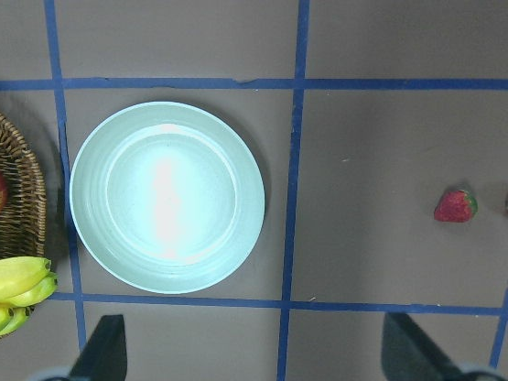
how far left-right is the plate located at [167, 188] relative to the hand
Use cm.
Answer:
Left: 7.6 centimeters
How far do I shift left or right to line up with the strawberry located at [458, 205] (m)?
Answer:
Right: 0.210 meters
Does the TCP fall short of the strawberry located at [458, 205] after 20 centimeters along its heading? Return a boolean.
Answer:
True
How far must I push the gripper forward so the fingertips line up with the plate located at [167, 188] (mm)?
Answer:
292 millimeters
